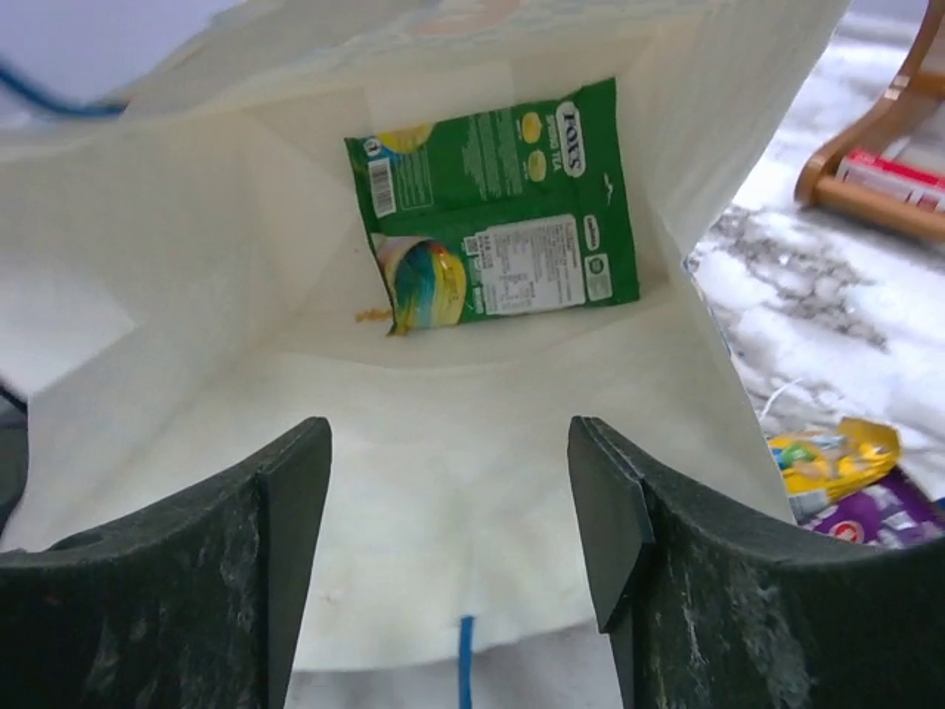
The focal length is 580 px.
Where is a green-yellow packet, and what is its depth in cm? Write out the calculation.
Position in the image: (495, 200)
Opposite edges: (369, 245), (625, 189)
Apparent size = sqrt((625 - 369)^2 + (245 - 189)^2) = 262 px
Actual size: about 16.6 cm
Distance = focal length * actual size / apparent size = 580 * 16.6 / 262 = 36.7 cm
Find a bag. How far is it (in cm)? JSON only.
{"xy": [443, 443], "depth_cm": 33.7}
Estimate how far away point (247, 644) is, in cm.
9.2
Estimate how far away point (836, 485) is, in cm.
24.4
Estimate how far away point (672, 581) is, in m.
0.077
